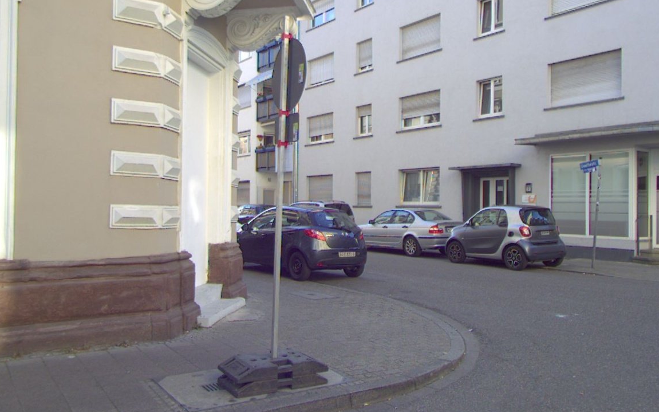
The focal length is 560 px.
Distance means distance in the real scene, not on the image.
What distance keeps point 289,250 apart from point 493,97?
518 inches

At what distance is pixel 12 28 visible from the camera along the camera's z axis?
531 centimetres

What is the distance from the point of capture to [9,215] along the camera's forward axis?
17.3 feet

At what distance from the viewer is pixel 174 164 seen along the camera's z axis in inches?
252

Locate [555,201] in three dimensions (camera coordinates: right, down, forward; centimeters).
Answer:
(679, -13, 1749)

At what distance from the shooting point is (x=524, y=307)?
8599 millimetres

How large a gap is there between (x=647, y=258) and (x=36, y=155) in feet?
49.8

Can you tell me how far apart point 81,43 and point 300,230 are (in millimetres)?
6224

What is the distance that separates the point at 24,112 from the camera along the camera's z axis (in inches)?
211

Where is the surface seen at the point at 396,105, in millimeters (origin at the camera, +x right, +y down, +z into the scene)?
(2677, -3896, 22919)

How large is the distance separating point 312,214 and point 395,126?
36.1 feet

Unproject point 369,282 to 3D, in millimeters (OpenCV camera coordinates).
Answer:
(749, 1404, 10839)

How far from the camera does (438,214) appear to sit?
57.7 ft

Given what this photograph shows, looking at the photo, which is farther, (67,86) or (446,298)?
(446,298)

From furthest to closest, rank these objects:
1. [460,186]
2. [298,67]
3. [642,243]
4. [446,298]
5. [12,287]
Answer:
[460,186], [642,243], [446,298], [12,287], [298,67]

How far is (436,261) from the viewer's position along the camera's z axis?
572 inches

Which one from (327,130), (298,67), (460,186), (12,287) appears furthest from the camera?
(327,130)

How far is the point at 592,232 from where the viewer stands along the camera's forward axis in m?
16.5

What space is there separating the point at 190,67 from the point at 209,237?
2344 mm

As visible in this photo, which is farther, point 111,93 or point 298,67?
point 111,93

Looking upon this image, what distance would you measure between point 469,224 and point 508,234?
4.06 ft

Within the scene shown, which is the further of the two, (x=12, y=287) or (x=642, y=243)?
(x=642, y=243)

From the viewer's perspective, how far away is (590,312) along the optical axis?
8.28 metres
